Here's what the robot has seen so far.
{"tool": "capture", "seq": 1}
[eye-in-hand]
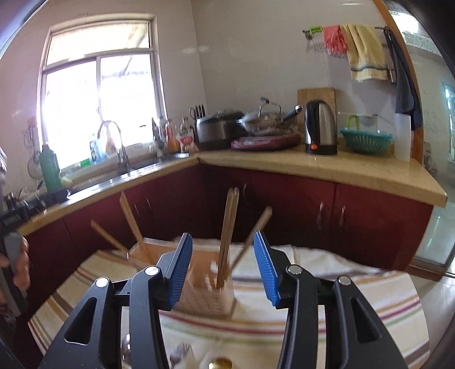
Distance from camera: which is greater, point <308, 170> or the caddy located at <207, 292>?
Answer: point <308, 170>
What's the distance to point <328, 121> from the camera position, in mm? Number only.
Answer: 560
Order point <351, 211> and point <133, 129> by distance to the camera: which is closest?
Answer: point <351, 211>
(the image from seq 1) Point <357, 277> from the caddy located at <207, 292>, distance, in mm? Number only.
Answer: 356
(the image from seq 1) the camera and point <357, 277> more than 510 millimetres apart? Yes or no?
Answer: no
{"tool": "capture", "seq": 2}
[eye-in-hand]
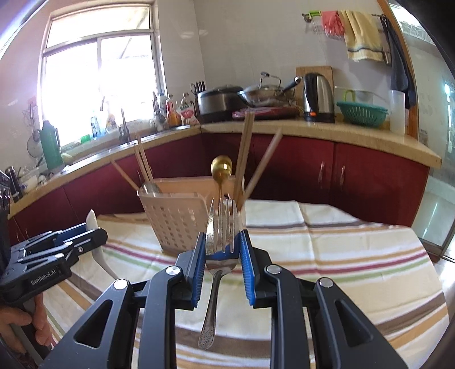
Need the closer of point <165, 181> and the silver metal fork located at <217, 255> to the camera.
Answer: silver metal fork located at <217, 255>
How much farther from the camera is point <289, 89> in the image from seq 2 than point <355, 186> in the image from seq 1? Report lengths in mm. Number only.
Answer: 251
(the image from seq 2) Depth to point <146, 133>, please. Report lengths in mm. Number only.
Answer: 1243
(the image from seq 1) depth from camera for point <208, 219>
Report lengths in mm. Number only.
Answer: 1103
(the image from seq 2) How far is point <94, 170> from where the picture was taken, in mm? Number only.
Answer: 610
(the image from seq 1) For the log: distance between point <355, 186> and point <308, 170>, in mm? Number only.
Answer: 168
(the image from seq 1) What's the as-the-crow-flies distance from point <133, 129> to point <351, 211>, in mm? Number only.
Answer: 1563
